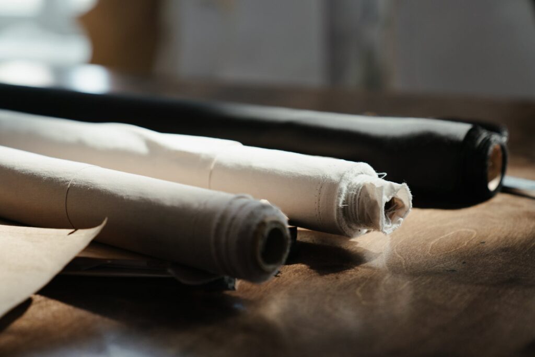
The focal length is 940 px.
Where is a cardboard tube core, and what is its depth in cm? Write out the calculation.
Location: (494, 167)
Edges: (492, 191), (497, 143)
Apparent size = sqrt((497 - 492)^2 + (191 - 143)^2) = 48 px
True size: about 3.8 cm
Depth = focal length * true size / apparent size = 940 * 3.8 / 48 = 74.4 cm
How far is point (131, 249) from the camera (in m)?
0.57
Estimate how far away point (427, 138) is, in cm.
74.2
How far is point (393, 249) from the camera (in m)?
0.62
